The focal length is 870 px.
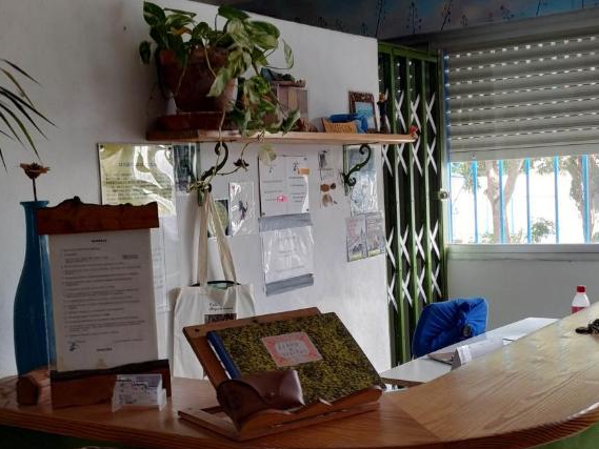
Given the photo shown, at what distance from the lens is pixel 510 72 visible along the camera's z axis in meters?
4.52

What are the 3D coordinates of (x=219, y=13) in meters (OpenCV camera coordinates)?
(-0.26, -0.69, 2.83)

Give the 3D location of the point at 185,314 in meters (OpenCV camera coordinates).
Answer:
(-0.37, 0.30, 2.80)

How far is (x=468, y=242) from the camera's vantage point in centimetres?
478

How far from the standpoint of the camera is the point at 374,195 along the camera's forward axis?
395 centimetres

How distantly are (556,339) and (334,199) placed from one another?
4.83 ft

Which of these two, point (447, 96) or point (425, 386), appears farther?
point (447, 96)

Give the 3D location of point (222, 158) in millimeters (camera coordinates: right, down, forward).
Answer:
(-266, -229, 3001)

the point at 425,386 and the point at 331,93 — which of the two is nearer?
the point at 425,386

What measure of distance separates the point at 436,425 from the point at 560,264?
305 centimetres

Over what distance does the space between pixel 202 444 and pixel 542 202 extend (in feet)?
10.9

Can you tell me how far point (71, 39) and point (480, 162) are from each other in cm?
282

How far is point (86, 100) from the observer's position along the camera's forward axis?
2.47 meters

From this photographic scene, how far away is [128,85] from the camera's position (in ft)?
8.59

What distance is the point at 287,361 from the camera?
1.72 metres

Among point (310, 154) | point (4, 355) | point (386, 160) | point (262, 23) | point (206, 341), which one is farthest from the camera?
point (386, 160)

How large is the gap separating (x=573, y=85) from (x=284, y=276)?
6.47ft

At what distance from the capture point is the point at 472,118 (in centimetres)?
466

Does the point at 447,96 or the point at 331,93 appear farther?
the point at 447,96

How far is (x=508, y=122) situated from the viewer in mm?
4545

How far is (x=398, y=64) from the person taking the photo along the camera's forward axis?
444 centimetres

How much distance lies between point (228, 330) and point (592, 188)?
10.2 ft

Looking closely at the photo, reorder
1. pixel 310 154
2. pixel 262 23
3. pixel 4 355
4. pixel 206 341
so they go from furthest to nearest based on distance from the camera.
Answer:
pixel 310 154
pixel 262 23
pixel 4 355
pixel 206 341
